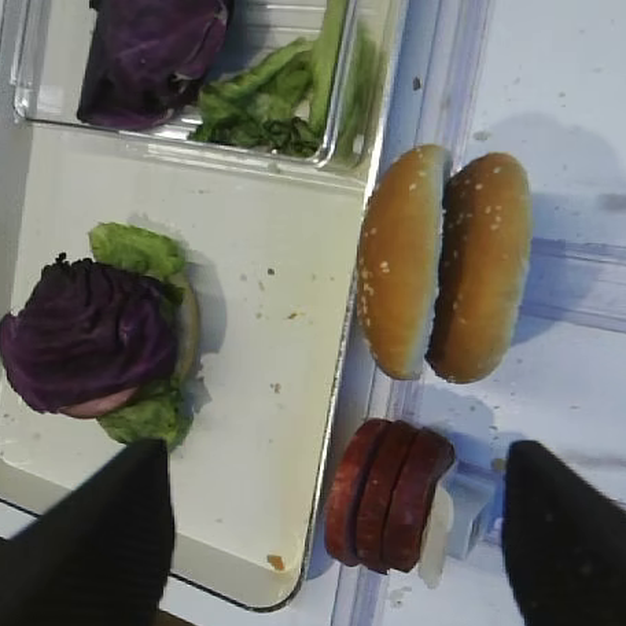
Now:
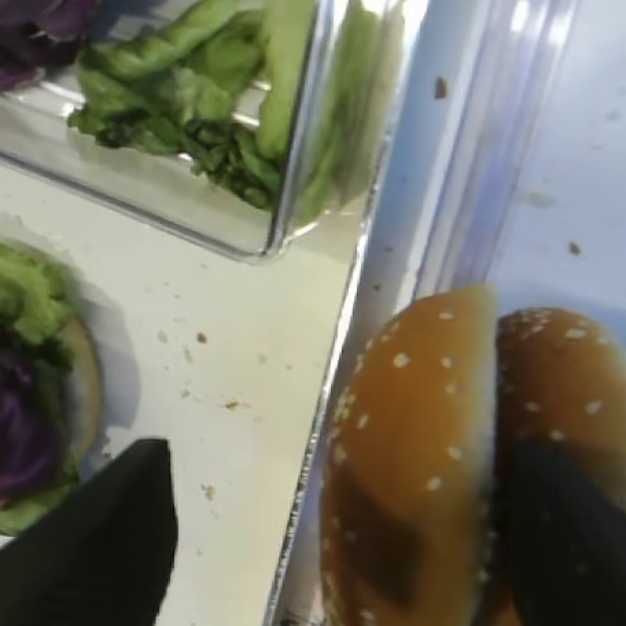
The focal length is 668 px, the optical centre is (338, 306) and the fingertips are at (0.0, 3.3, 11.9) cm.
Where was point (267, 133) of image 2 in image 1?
[314, 116]
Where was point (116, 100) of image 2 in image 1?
[223, 111]
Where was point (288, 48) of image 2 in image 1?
[326, 64]
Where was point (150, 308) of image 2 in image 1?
[235, 258]
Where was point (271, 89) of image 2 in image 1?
[316, 92]
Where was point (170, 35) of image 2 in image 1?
[256, 71]
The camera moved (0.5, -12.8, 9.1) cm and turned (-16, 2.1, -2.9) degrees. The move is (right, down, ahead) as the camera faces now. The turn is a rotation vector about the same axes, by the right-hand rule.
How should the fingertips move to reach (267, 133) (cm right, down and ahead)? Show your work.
In image 1: (314, 116)
Lens distortion: small
With the camera's turn undone = (314, 116) rotated by (16, -2.1, 2.9) degrees = (301, -112)
Shift in y = -112 - 133 = -245 px
Pixels from centre = -112 - 306 = -418 px
Depth = (focal length * move down - pixels from centre * move ahead) / shift = (668 * (-12.8) - (-418) * 9.1) / (-245) = (-8550.4 - (-3803.8)) / (-245) = -4746.6 / (-245) = 19.4 cm
Right of the camera = (x - centre x) * depth / focal length = (267 - 338) * 19.4 / 668 = -2.1 cm
Down from the camera = (y - centre y) * depth / focal length = (133 - 306) * 19.4 / 668 = -5.0 cm
Offset = (right, down, depth) - fingertips = (-2.1, -5.0, 19.4) - (0.0, 3.3, 11.9) = (-2.1, -8.3, 7.5) cm
Between the fingers? no
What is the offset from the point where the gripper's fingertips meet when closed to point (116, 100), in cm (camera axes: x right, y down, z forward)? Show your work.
In image 1: (223, 111)
Lens distortion: small
With the camera's turn undone = (223, 111) rotated by (16, -2.1, 2.9) degrees = (197, -126)
Shift in y = -126 - 100 = -226 px
Pixels from centre = -126 - 306 = -432 px
Depth = (focal length * move down - pixels from centre * move ahead) / shift = (668 * (-12.8) - (-432) * 9.1) / (-226) = (-8550.4 - (-3931.2)) / (-226) = -4619.2 / (-226) = 20.4 cm
Right of the camera = (x - centre x) * depth / focal length = (116 - 338) * 20.4 / 668 = -6.8 cm
Down from the camera = (y - centre y) * depth / focal length = (100 - 306) * 20.4 / 668 = -6.3 cm
Offset = (right, down, depth) - fingertips = (-6.8, -6.3, 20.4) - (0.0, 3.3, 11.9) = (-6.8, -9.6, 8.5) cm
Between the fingers? no
